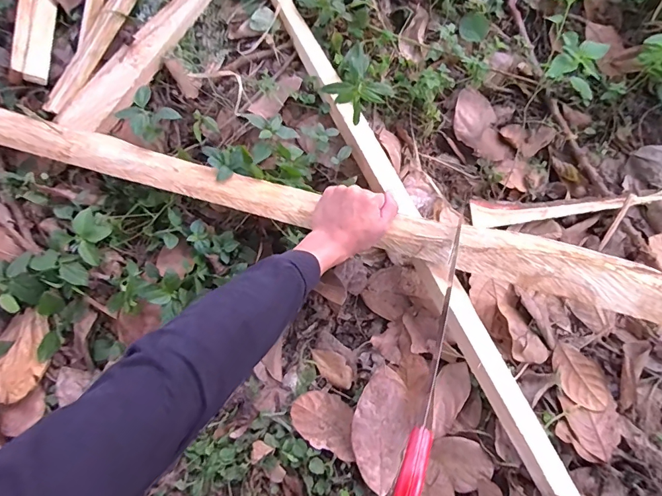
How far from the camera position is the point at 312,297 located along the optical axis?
64.8 cm

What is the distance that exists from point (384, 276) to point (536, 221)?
0.877 ft

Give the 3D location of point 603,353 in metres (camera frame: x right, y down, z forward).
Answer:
(0.419, 0.161, 0.615)

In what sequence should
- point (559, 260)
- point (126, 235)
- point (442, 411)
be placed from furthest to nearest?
1. point (126, 235)
2. point (442, 411)
3. point (559, 260)

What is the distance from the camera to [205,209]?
657 millimetres

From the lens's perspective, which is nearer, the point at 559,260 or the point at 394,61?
the point at 559,260

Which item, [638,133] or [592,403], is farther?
[638,133]

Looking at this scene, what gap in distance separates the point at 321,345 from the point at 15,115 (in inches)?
22.54

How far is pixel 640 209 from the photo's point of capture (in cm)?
68.2

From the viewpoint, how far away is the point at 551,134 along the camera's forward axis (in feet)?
2.209

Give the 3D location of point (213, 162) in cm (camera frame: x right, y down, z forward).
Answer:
(-16.3, -12.1, 59.4)

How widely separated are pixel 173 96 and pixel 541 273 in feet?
1.993

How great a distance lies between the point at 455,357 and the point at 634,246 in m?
0.345

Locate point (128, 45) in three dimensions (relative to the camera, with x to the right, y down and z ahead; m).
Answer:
(-0.314, -0.316, 0.667)

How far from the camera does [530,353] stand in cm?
60.5

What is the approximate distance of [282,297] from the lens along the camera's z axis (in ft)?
1.395

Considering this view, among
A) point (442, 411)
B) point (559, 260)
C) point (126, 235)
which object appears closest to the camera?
point (559, 260)

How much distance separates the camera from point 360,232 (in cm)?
52.3

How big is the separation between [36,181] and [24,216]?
6.0 centimetres

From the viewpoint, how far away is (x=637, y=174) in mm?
697

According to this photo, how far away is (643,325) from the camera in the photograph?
613mm

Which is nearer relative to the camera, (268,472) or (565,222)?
(268,472)

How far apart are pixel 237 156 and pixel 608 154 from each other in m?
0.607
